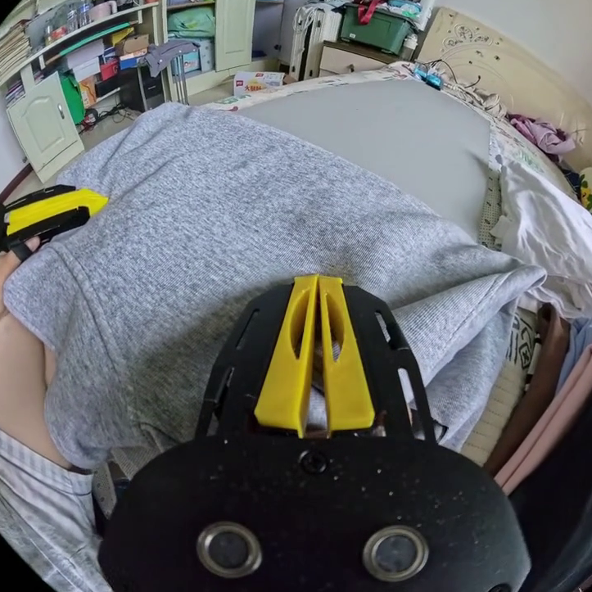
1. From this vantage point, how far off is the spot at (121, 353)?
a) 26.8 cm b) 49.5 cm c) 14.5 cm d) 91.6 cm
c)
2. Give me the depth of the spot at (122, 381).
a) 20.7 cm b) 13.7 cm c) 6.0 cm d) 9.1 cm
b)
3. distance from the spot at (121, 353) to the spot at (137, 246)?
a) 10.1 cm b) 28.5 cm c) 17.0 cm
a)
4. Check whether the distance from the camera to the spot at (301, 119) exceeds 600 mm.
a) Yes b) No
b)
